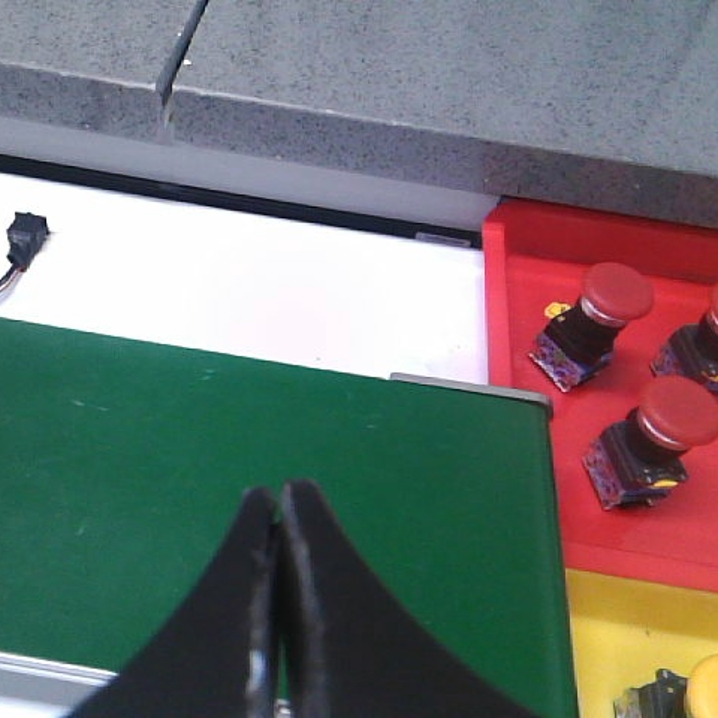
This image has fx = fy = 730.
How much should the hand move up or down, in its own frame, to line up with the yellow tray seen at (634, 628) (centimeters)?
18.3 down
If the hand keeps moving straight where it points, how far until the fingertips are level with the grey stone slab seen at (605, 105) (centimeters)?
39.1
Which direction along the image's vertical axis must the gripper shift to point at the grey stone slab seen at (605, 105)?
up
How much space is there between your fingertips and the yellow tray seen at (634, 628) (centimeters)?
31.2
